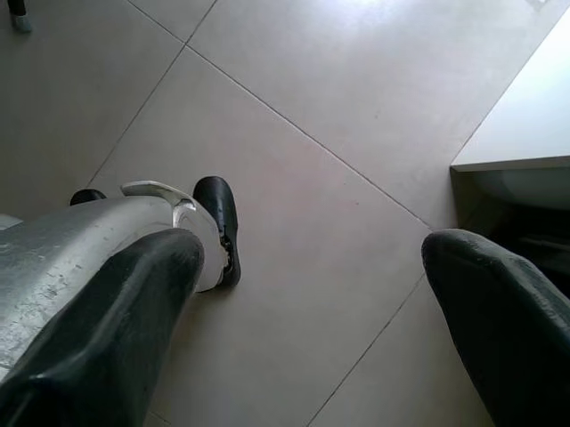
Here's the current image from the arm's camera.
Along the viewing direction, how far away is the tiled floor seen at [338, 106], in millimetres? No need to be exact. Return JSON.
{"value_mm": 634}
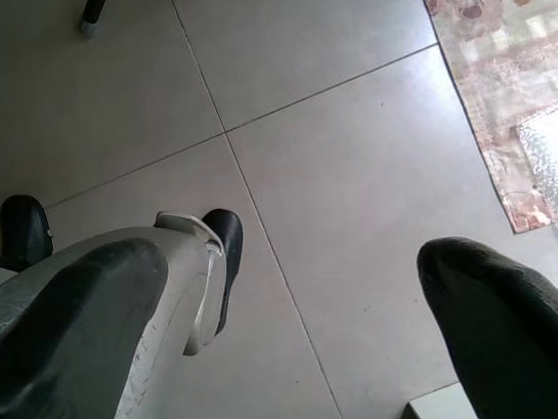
Along the viewing direction, how far away is the tiled floor seen at [346, 140], in millimetres? No need to be exact. Return JSON.
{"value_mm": 646}
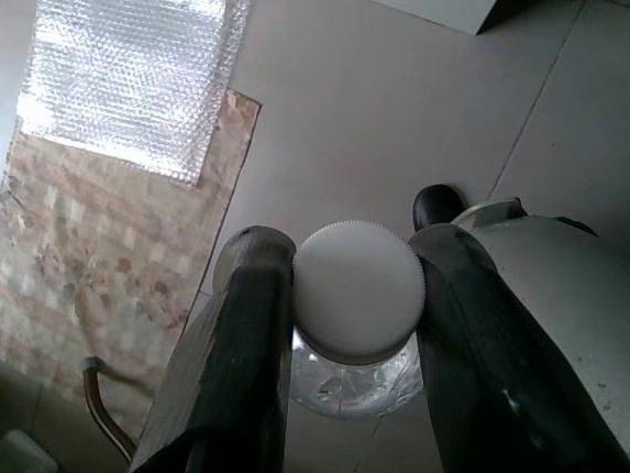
Along the viewing direction, how far away is the tiled floor seen at [384, 108], in millimetres? No need to be exact. Return JSON.
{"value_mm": 613}
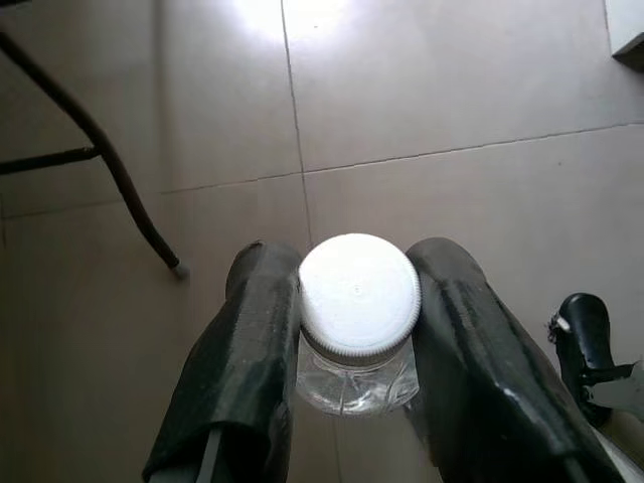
Along the viewing direction, how far away is the white cap seen at [360, 298], in millimetres? No need to be exact. Return JSON.
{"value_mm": 85}
